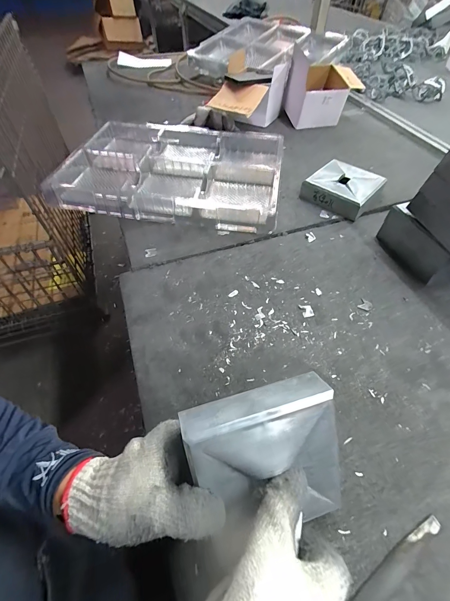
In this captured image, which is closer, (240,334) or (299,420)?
(299,420)

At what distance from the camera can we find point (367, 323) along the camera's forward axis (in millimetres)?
436

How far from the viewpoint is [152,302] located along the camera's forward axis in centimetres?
45.7

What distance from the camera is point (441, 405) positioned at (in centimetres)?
36.0

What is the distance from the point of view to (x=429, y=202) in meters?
0.45

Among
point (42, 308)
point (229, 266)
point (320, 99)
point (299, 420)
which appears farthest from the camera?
point (42, 308)

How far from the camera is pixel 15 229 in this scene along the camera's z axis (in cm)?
149.7

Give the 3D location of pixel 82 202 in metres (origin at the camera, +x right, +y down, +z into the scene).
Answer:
(-0.288, -0.197, 0.585)

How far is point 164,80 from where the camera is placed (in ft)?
3.29

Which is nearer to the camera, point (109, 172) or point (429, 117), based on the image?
point (109, 172)

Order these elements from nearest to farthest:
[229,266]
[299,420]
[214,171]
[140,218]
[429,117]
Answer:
[299,420] < [229,266] < [140,218] < [214,171] < [429,117]

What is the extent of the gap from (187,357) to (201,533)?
209 millimetres

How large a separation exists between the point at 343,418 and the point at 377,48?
5.116ft

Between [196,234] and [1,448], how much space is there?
1.353 ft

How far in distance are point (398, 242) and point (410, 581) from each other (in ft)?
1.51

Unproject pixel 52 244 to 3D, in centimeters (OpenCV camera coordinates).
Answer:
(-55.1, -17.7, 92.4)

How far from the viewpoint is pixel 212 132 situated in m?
0.71

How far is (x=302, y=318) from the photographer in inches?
17.32

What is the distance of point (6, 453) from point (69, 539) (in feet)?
0.51

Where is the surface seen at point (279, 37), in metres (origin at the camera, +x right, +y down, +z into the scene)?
(0.194, -0.933, 1.029)

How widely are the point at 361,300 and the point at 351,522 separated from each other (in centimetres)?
29.5

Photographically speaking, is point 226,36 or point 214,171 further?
point 226,36

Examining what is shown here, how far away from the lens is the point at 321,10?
0.95m
